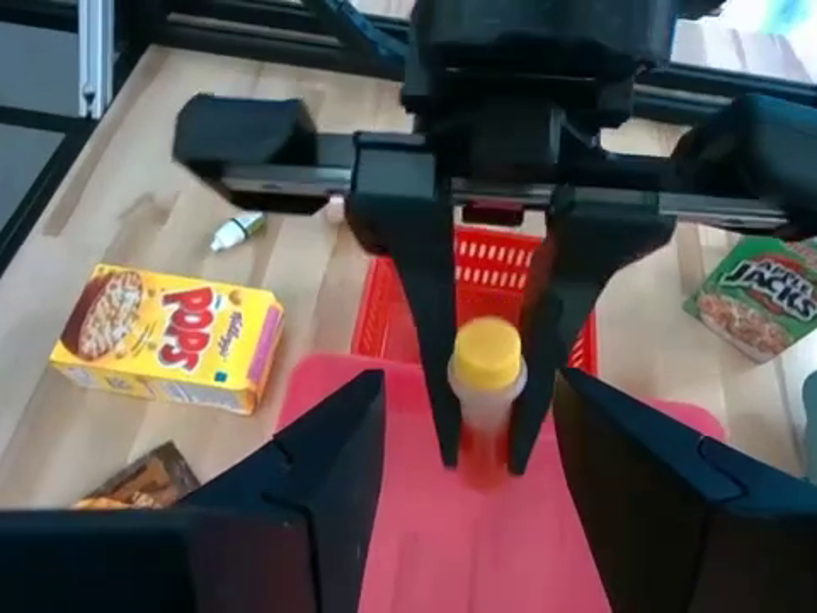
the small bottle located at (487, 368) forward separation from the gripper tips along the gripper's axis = 20 millimeters
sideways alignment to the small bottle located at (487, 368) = right by 3 millimeters
